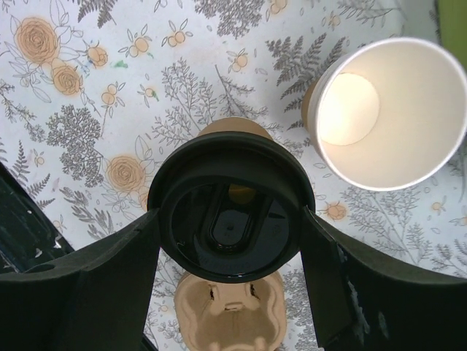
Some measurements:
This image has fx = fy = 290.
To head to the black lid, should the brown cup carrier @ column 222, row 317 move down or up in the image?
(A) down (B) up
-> (B) up
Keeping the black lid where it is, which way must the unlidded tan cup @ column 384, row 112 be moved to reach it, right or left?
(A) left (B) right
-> (A) left
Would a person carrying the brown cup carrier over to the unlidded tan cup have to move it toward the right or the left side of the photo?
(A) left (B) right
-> (B) right
